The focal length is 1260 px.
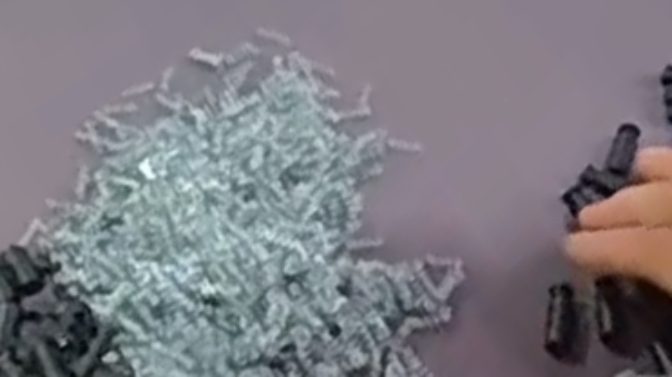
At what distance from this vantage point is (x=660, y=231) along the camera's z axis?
1.289ft

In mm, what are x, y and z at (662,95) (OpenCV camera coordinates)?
(131, -38, 502)

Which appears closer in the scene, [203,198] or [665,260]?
[665,260]

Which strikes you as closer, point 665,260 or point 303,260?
point 665,260

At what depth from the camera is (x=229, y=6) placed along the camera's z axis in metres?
0.55

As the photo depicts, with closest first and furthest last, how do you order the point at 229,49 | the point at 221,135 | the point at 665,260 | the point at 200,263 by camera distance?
the point at 665,260 → the point at 200,263 → the point at 221,135 → the point at 229,49

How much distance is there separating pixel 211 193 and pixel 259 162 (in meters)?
0.03

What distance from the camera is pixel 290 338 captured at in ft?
1.37

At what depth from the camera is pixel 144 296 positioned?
0.42 metres

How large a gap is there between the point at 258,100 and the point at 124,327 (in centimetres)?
11.5

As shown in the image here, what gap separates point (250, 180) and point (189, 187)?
23 mm

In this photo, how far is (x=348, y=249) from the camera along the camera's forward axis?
1.469 feet

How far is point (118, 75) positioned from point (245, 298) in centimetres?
15.4

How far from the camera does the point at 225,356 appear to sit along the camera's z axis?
0.41m

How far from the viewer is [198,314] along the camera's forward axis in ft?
1.37

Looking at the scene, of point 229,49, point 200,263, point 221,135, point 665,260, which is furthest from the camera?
point 229,49

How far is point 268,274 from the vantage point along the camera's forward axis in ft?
1.40

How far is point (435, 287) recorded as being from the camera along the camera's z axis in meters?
0.44

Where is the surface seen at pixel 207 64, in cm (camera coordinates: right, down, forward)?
(-5.2, -5.1, 52.1)

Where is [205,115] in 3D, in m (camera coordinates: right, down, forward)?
(-0.049, -0.028, 0.486)
